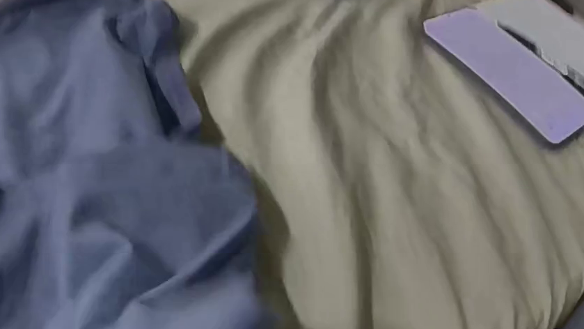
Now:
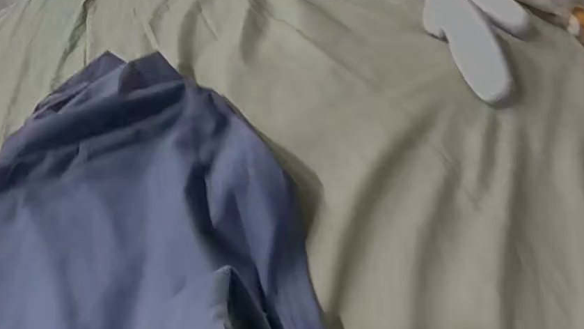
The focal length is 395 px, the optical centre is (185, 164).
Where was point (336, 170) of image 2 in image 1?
[208, 19]
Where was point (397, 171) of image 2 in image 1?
[253, 19]
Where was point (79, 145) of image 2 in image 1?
[31, 10]
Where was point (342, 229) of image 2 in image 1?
[207, 43]
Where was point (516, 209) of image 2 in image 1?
[339, 38]
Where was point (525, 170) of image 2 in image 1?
[353, 23]
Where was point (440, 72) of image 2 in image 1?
out of view
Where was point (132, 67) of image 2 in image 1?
out of view
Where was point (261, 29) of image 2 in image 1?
out of view
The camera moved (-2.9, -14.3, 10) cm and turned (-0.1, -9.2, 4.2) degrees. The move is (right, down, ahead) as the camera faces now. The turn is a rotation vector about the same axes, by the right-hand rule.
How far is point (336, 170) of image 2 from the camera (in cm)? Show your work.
In image 1: (208, 19)
Lens distortion: too large to triangulate
Depth by eye ≈ 24.5 cm
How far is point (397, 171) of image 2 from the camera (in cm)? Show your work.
In image 1: (253, 19)
Lens distortion: too large to triangulate
Depth by eye ≈ 22.8 cm
